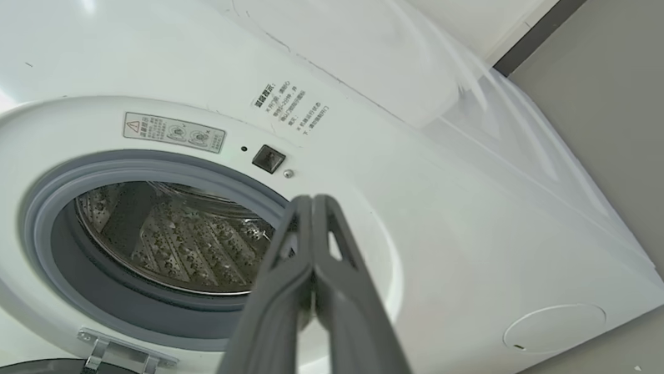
how far behind pixel (62, 80), depth-wise, is pixel (628, 31)? Roughly is fine. Say it as you would aloud. Four hundred nineteen millimetres
Less than 400 millimetres between the lens and pixel (533, 78)? No
Say whether pixel (22, 181) sits closer to the lens than pixel (553, 113) does. Yes
what is distance of pixel (407, 72) to the camera
Roughly is fine. Say it as you would aloud. Four hundred ten millimetres
how far away is pixel (62, 80) from pixel (22, 181)
Roughly is fine. Say it as you would aloud. One hundred forty-eight millimetres
